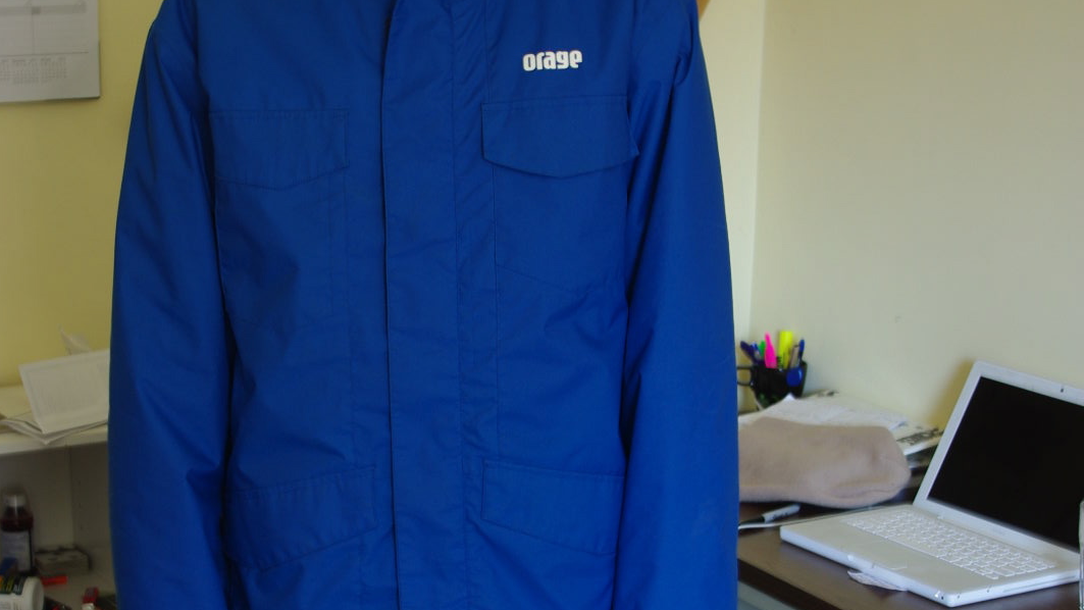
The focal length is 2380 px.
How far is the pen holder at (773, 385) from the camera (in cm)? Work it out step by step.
Edge pixels: (748, 380), (805, 380)
True size ≈ 8.7 cm
Apparent size = 805 - 748 = 57 px
Depth = focal length × true size / apparent size = 2380 × 8.7 / 57 = 363.3 cm
